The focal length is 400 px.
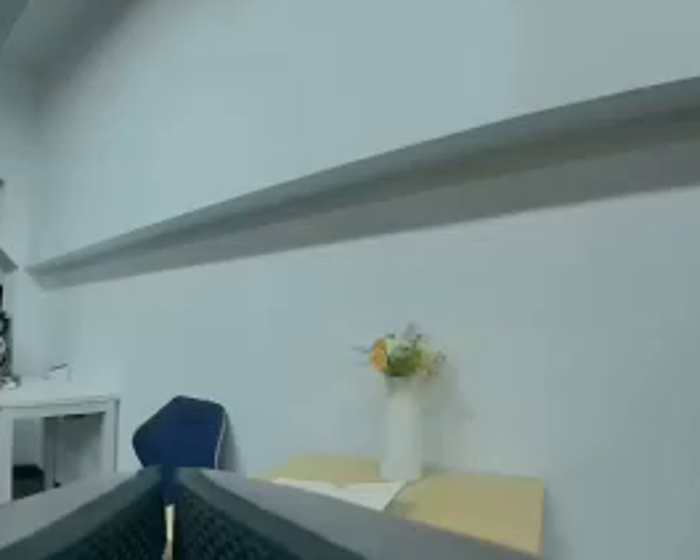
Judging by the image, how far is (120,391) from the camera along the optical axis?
153.6 centimetres

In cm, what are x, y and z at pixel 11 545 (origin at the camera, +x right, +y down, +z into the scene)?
(-5.7, 5.3, 4.8)

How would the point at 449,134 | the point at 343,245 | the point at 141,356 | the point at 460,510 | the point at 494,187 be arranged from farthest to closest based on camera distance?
the point at 141,356
the point at 343,245
the point at 494,187
the point at 449,134
the point at 460,510

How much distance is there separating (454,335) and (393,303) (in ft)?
0.548

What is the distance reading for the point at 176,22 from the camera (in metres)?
1.370

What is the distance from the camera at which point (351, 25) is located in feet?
3.248

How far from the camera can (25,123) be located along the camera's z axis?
2.057m

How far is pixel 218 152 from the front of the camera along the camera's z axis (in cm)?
118.3

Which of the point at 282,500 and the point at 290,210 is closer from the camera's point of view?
the point at 282,500

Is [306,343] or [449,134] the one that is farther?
[306,343]

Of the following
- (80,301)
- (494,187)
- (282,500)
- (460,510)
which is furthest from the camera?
(80,301)

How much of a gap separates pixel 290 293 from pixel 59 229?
1438 millimetres

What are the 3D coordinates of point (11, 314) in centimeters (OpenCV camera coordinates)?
(-207.1, 24.8, 189.5)

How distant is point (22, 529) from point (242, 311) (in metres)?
1.255

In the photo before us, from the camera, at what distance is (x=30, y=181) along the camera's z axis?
6.759 ft

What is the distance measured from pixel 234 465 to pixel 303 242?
75.1 cm

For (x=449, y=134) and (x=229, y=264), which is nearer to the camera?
(x=449, y=134)

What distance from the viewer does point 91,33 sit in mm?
1795

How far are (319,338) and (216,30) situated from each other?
3.676 feet

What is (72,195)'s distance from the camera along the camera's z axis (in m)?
1.674

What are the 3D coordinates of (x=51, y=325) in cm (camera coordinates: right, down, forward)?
(-174.9, 30.0, 193.9)

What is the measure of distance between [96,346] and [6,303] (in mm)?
1046

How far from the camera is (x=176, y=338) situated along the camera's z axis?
1402mm
